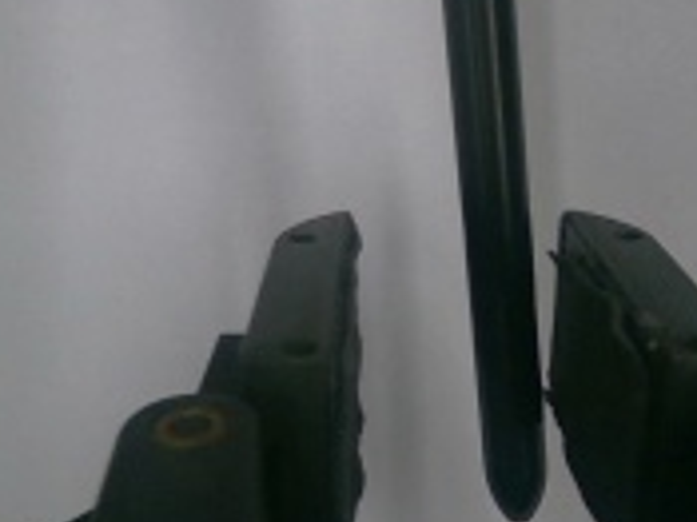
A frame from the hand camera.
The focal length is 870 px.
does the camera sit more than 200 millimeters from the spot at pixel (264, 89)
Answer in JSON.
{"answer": false}
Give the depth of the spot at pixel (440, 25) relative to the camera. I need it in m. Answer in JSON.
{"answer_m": 0.144}
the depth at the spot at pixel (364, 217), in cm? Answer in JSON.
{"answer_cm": 14.3}
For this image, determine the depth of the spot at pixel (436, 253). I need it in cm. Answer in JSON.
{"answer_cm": 14.3}
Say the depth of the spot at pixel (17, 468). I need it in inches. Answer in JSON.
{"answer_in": 5.6}
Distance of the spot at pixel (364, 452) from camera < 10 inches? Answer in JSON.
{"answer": true}
